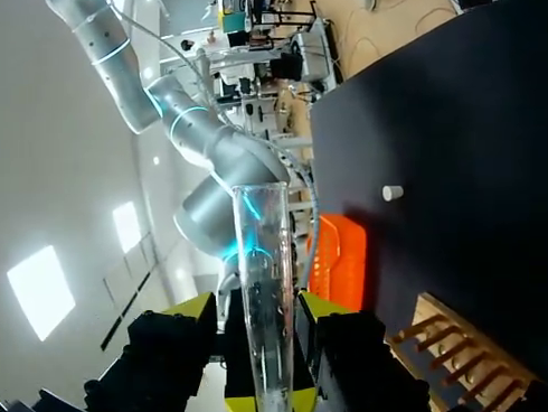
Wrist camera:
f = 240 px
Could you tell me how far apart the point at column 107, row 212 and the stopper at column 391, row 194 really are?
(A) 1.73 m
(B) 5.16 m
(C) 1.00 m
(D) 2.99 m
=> (D) 2.99 m
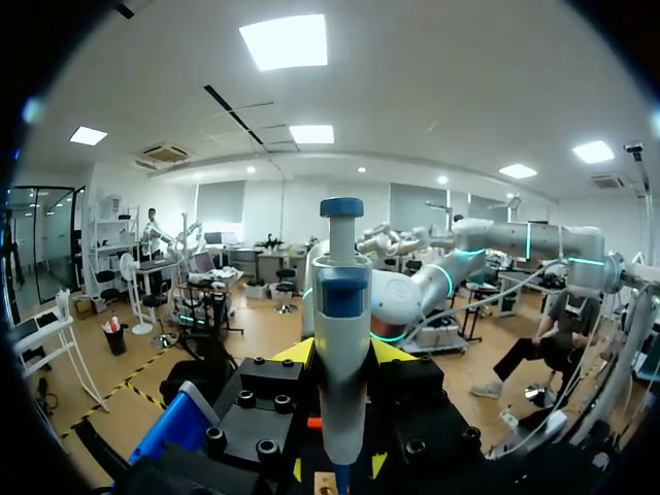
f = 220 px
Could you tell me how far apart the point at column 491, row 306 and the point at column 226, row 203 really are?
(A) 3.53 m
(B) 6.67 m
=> (B) 6.67 m
